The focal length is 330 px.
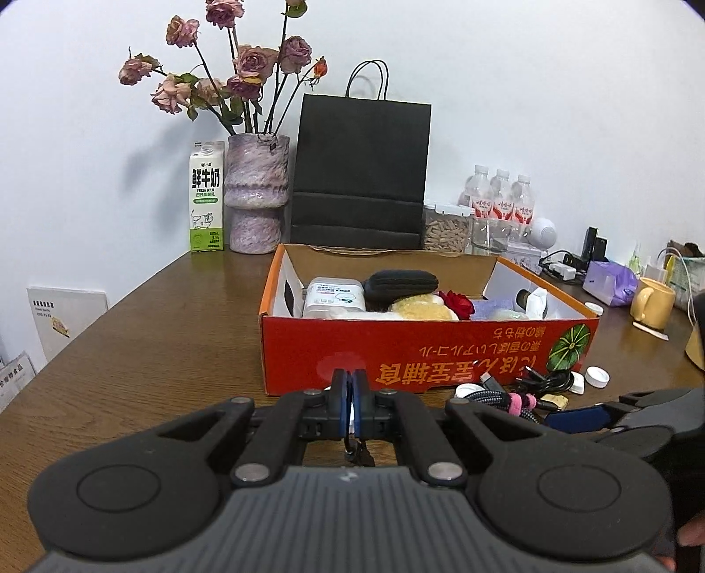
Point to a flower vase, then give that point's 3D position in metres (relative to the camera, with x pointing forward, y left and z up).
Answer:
(258,194), at (0.602, 0.178, 0.196)

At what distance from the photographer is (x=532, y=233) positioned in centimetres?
73.1

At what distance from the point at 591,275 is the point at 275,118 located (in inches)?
31.27

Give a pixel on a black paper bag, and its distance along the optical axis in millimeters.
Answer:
(361, 172), 612 millimeters

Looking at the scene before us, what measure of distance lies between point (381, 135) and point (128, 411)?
60.4cm

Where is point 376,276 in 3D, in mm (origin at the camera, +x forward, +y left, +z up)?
(342, -27, 20)

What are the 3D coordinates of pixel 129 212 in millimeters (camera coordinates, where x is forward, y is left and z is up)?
(709, 585, 219)

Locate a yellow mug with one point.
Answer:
[654,302]

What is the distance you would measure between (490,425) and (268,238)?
2.073 ft

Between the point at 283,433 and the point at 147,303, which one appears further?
the point at 147,303

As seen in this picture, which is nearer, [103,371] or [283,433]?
[283,433]

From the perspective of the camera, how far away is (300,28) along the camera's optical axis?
576 mm

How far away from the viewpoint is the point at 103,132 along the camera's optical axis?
62.0 cm

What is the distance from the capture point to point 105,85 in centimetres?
56.9

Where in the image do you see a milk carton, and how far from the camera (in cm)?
[206, 196], 61.9 cm

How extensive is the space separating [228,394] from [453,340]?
18.9 cm

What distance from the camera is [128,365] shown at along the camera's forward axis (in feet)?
0.869

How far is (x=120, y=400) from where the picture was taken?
8.63 inches

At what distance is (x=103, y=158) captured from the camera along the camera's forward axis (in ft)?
2.125

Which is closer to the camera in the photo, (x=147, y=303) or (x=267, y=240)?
(x=147, y=303)

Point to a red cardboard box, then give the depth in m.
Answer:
(423, 348), 0.249 m

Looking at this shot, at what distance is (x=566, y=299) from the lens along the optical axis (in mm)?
329
